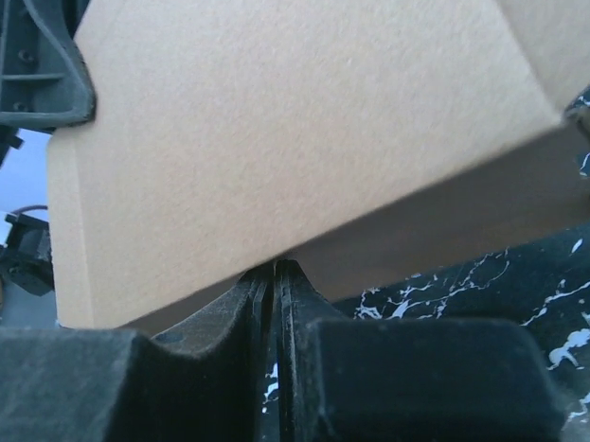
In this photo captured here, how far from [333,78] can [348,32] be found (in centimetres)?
1.3

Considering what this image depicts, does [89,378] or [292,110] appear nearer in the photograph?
[89,378]

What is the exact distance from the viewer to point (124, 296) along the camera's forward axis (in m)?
0.16

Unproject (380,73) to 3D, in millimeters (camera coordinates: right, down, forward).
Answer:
(22, -39, 98)

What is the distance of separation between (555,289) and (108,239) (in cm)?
26.8

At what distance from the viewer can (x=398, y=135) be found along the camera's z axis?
94mm

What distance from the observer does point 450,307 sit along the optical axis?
27.3 cm

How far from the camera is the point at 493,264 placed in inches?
10.59

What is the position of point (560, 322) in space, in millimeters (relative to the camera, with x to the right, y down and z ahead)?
(167, 64, 232)

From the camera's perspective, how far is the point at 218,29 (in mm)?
131

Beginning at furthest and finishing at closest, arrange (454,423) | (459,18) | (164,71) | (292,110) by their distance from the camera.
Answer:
(164,71) > (292,110) > (459,18) > (454,423)

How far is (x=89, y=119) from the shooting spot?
0.18 metres

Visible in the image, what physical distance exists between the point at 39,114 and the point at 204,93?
12.0 centimetres

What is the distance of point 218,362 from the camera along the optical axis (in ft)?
0.20

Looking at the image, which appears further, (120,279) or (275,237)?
(120,279)

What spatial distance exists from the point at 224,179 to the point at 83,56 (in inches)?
5.08

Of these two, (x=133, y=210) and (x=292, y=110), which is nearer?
(x=292, y=110)

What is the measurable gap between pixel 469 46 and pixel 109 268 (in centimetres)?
16.0

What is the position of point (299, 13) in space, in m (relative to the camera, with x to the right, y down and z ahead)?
(0.001, -0.062, 0.112)

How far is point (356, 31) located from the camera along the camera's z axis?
0.10 meters

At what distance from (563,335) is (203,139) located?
241 mm

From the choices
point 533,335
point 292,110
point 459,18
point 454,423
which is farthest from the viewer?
point 533,335

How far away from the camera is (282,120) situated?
11.5cm
